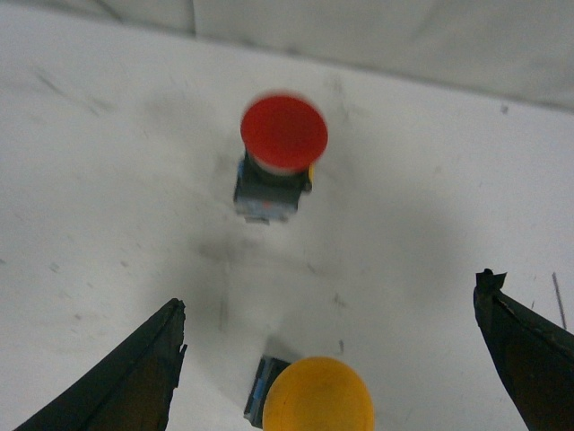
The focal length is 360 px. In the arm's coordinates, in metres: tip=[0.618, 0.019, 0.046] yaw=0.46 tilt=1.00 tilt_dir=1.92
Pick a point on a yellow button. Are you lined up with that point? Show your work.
Yellow button: pixel (314, 395)
Spot straight below the gripper: (267, 345)
Gap right in the image ≈ 0.006 m
Gap up in the image ≈ -0.024 m
Image right, in the arm's axes = (cos(yaw), sin(yaw)) = (cos(0.46), sin(0.46)) = (0.896, 0.444)
Image up, in the arm's axes = (-sin(yaw), cos(yaw)) = (-0.444, 0.896)
Move = gap right × image right + gap up × image up = 0.006 × (0.896, 0.444) + (-0.024) × (-0.444, 0.896) = (0.016, -0.019) m
New position = tip + move = (0.618, 0.019) + (0.016, -0.019) = (0.634, 0.000) m
Length of the move = √(0.016² + (-0.019)²) = 0.025 m
Lined up (within 0.02 m)? 0.025 ≥ 0.02, so no
